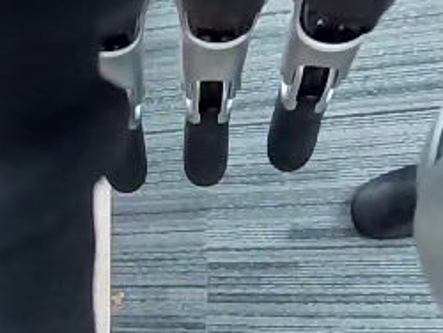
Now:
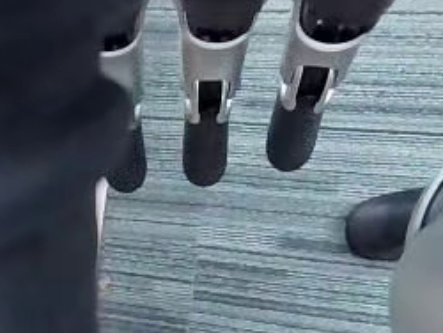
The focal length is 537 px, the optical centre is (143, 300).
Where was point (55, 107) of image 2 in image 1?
on the gripper
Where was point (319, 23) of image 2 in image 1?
on the gripper
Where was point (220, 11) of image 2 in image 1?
on the gripper
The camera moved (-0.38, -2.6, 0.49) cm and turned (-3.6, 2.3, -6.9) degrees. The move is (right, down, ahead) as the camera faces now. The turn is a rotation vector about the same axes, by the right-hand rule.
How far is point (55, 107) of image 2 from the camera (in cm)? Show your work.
Match in image 1: it moves with the camera, so can't triangulate
Depth ~ 4.6 cm
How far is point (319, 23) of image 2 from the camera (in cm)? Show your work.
Match in image 1: it moves with the camera, so can't triangulate
Depth ~ 12.0 cm
